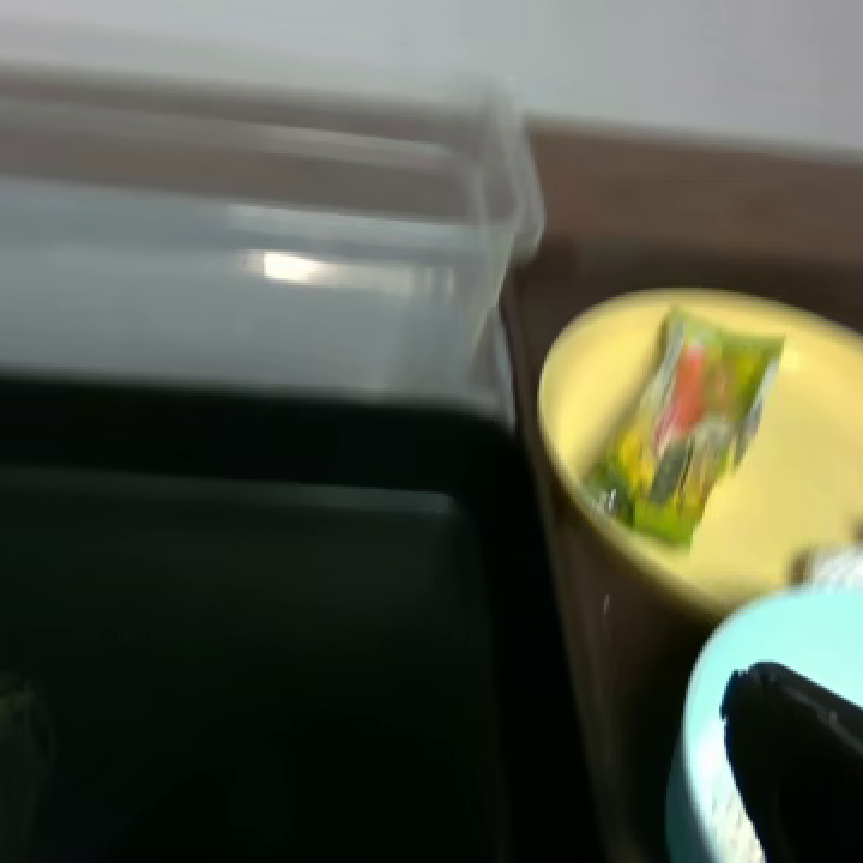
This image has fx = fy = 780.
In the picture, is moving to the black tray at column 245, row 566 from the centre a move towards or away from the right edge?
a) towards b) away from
b
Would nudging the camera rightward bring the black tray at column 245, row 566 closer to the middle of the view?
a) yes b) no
b
